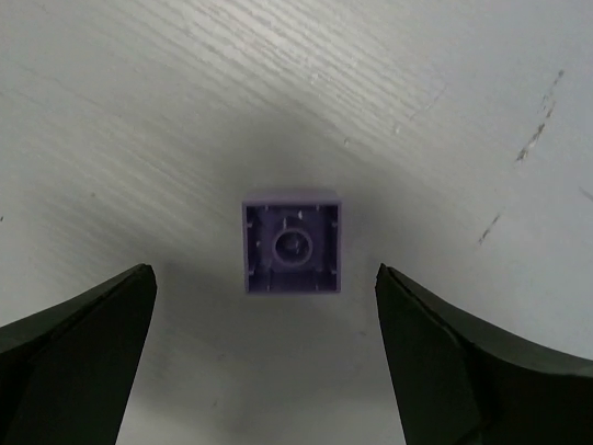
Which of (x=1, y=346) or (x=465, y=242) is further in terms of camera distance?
(x=465, y=242)

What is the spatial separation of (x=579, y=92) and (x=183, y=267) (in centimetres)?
15.6

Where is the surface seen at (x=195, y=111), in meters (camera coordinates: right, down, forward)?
(-0.035, -0.039, 0.149)

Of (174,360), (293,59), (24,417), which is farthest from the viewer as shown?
(174,360)

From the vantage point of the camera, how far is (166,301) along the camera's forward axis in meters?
0.17

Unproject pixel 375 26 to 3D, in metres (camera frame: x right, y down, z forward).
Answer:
(0.026, -0.066, 0.145)

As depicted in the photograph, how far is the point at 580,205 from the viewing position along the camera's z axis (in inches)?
6.37

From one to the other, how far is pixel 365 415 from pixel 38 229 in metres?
0.15

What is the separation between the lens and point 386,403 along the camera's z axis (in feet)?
0.59

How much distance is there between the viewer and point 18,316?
16.6 centimetres

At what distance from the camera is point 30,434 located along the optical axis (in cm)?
7.4

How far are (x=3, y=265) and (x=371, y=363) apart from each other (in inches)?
5.90

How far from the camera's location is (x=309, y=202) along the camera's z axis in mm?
133

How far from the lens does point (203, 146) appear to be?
0.500ft

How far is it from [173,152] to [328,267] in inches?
2.69

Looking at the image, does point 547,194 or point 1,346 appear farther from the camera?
point 547,194

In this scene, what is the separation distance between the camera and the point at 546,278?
0.17 m

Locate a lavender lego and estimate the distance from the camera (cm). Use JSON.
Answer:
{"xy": [292, 247], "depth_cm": 14.1}
